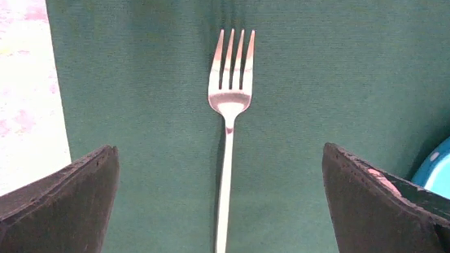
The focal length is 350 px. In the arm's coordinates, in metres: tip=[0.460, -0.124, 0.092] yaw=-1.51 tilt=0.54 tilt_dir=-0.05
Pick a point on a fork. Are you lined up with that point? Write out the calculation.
Fork: pixel (229, 93)
Where the gripper would land: (211, 98)
Gap right in the image: about 0.011 m
Gap up in the image: about 0.003 m
Image right, in the arm's axes = (cos(yaw), sin(yaw)) = (cos(-1.51), sin(-1.51)) = (0.061, -0.998)
Image up, in the arm's axes = (-sin(yaw), cos(yaw)) = (0.998, 0.061)
Move = gap right * image right + gap up * image up = 0.011 * (0.061, -0.998) + 0.003 * (0.998, 0.061) = (0.004, -0.011) m
Goal = tip + move = (0.460, -0.124) + (0.004, -0.011) = (0.464, -0.135) m
Distance to move = sqrt(0.004^2 + (-0.011)^2) = 0.012 m
Lined up (within 0.02 m)? 0.012 < 0.02, so yes
